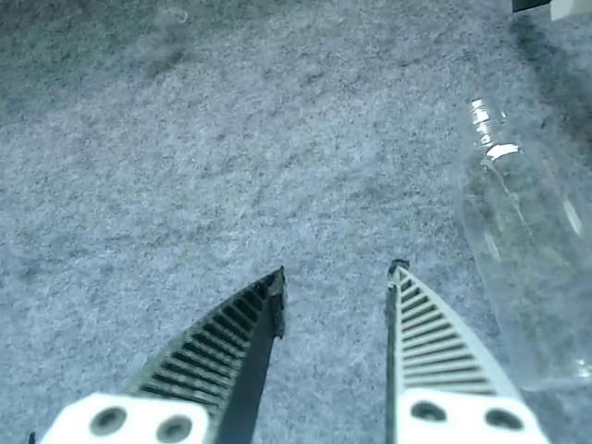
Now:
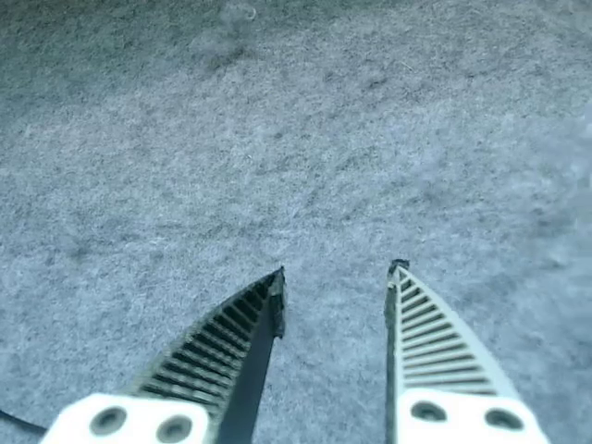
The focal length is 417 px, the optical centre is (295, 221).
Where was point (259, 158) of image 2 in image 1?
[203, 161]
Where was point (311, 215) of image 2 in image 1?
[257, 215]
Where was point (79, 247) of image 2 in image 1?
[27, 268]
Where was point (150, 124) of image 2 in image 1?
[92, 136]
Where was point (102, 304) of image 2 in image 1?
[55, 323]
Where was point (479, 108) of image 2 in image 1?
[413, 98]
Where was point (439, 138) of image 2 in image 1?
[377, 130]
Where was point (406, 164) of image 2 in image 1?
[347, 158]
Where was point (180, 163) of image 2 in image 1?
[125, 173]
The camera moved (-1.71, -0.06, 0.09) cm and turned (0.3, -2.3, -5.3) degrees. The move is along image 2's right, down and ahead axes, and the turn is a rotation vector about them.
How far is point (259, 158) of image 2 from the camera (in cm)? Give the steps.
Same point in image 1: (203, 161)
Lens distortion: small
With the camera's turn undone = (203, 161) rotated by (-0.3, 2.3, 5.3) degrees = (226, 156)
Parallax in x = 226 − 259 = -33 px
Pixels from centre = 226 − 295 = -69 px
Depth = (focal length × move right − pixels from centre × move ahead) / parallax = (417 × (-1.71) − (-69) × 0.09) / (-33) = (-713.07 − (-6.21)) / (-33) = -706.86 / (-33) = 21.4 cm
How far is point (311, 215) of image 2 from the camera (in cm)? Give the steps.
Same point in image 1: (257, 215)
Lens distortion: small
With the camera's turn undone = (257, 215) rotated by (-0.3, 2.3, 5.3) degrees = (274, 214)
Parallax in x = 274 − 311 = -37 px
Pixels from centre = 274 − 295 = -21 px
Depth = (focal length × move right − pixels from centre × move ahead) / parallax = (417 × (-1.71) − (-21) × 0.09) / (-37) = (-713.07 − (-1.89)) / (-37) = -711.18 / (-37) = 19.2 cm
